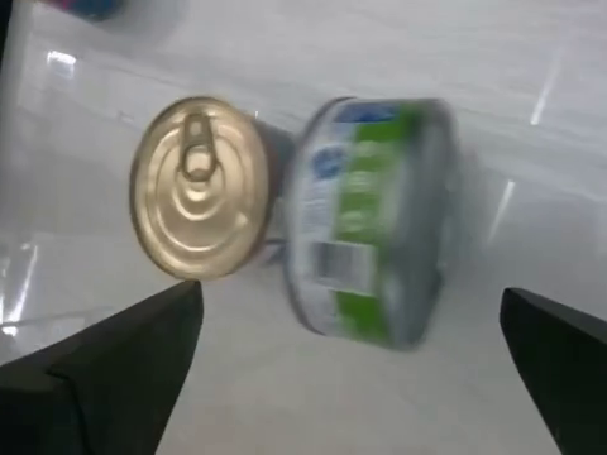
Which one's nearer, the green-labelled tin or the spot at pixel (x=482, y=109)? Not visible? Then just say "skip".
the green-labelled tin
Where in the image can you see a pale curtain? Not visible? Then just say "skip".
skip
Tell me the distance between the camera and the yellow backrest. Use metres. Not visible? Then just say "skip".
skip
